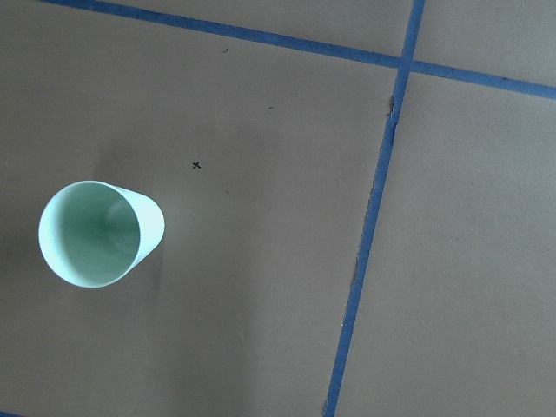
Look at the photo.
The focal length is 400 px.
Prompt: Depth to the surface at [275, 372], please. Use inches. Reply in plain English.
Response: About 14.7in from the camera.

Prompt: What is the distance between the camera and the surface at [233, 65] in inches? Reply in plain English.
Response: Roughly 14.2in.

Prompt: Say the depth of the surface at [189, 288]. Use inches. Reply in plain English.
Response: Roughly 14.6in.

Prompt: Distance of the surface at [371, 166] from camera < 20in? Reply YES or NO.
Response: YES

